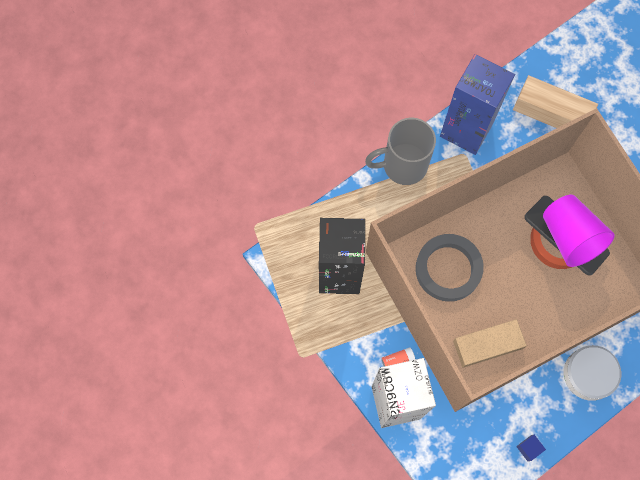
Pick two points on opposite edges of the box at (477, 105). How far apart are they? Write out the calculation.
Physical size ≈ 7.4 cm
Edge pixels: (453, 93), (496, 115)
Size in pixels = √((496 - 453)² + (115 - 93)²) = 48 px
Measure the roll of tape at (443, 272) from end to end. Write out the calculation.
Physical size ≈ 11.3 cm
Edge pixels: (425, 291), (472, 244)
Size in pixels = √((472 - 425)² + (291 - 244)²) = 66 px
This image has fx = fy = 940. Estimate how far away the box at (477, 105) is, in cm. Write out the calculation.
Depth = focal length × physical size / size in pixels = 940 × 7.4 / 48 = 144.9 cm
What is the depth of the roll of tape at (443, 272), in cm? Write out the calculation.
Depth = focal length × physical size / size in pixels = 940 × 11.3 / 66 = 160.9 cm
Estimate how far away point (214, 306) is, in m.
2.38
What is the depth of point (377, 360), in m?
1.52
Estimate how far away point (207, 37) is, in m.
2.59
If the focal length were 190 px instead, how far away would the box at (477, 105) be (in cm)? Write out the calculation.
Depth = focal length × physical size / size in pixels = 190 × 7.4 / 48 = 29.3 cm
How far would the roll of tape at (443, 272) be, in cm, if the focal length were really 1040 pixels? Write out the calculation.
Depth = focal length × physical size / size in pixels = 1040 × 11.3 / 66 = 178.1 cm
